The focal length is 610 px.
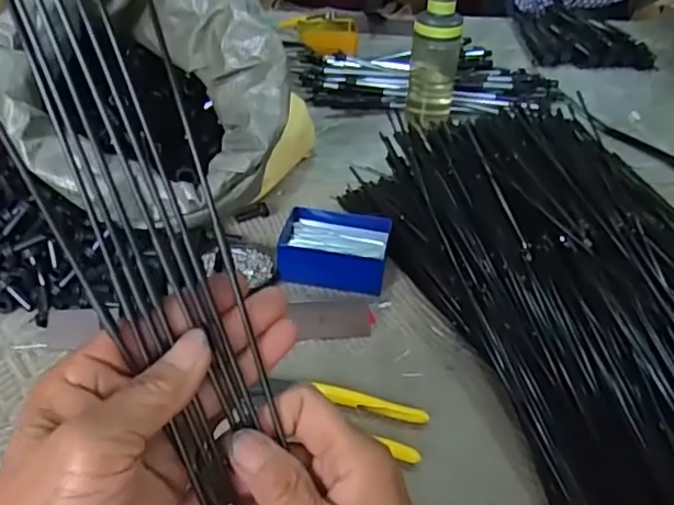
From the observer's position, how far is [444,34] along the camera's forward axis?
0.89 meters

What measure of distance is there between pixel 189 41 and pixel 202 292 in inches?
22.31

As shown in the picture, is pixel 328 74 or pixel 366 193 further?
pixel 328 74

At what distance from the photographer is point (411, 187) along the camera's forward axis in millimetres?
698

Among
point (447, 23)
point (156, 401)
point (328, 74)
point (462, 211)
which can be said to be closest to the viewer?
point (156, 401)

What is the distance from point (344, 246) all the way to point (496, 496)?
0.30 metres

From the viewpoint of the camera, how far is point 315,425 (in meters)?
0.25

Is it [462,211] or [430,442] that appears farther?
[462,211]

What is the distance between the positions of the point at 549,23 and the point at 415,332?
3.882 feet

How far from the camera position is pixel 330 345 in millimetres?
568

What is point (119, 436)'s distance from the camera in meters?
0.20

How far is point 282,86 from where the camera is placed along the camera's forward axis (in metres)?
0.68

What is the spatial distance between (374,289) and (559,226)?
7.44 inches

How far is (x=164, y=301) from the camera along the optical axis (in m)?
0.24

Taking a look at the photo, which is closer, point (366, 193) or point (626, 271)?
point (626, 271)

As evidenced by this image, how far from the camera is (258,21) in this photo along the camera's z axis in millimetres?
694

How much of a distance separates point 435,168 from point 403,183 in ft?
0.14

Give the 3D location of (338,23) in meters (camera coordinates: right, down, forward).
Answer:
(0.003, -0.464, 1.245)

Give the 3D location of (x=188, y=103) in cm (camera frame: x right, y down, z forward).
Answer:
(-19.4, -19.4, 80.1)

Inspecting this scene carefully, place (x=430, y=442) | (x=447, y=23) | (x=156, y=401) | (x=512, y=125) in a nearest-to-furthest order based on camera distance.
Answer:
(x=156, y=401), (x=430, y=442), (x=512, y=125), (x=447, y=23)

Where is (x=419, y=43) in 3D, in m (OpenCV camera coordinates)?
(0.124, -0.312, 0.918)

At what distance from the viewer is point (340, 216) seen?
671 mm

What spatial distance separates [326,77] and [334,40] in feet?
0.80
